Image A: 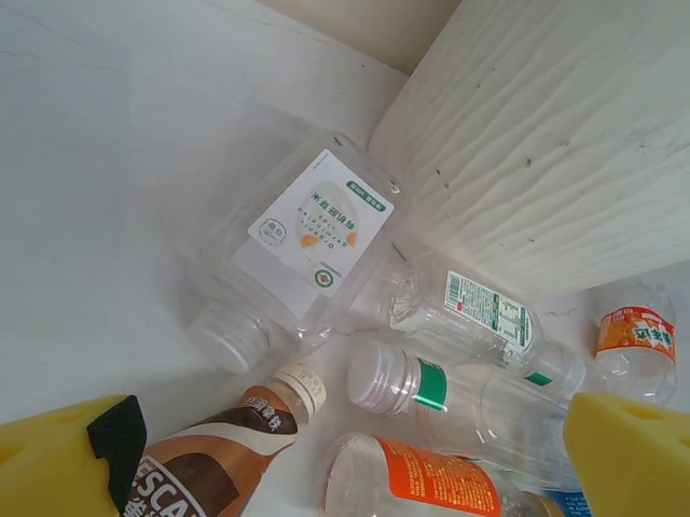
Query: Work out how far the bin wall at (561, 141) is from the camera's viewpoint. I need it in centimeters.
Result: 20.4 cm
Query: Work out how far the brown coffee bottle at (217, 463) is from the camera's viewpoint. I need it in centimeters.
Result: 18.2 cm
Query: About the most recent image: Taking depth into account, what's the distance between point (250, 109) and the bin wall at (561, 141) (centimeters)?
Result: 22.4 cm
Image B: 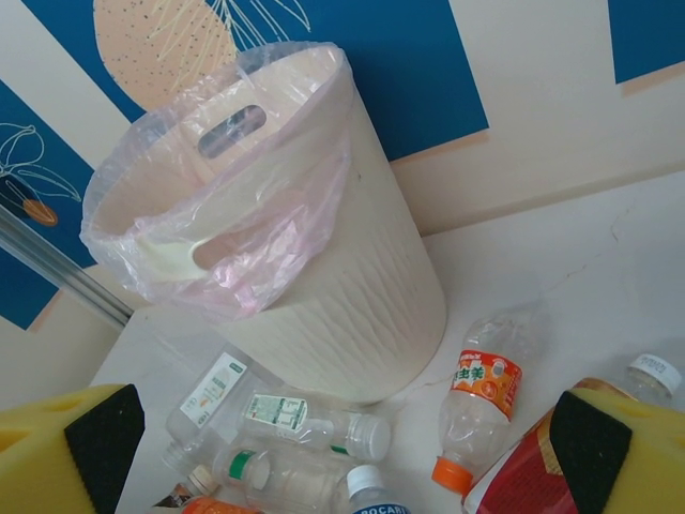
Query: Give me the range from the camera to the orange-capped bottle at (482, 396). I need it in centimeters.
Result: 34.2 cm
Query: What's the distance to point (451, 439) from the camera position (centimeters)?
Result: 34.0 cm
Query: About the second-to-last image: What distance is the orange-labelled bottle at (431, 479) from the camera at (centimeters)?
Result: 21.2 cm
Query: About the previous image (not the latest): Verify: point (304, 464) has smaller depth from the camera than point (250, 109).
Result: yes
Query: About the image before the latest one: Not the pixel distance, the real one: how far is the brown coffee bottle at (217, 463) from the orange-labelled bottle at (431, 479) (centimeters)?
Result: 10.6 cm
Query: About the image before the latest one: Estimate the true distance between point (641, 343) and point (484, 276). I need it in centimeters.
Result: 18.7 cm
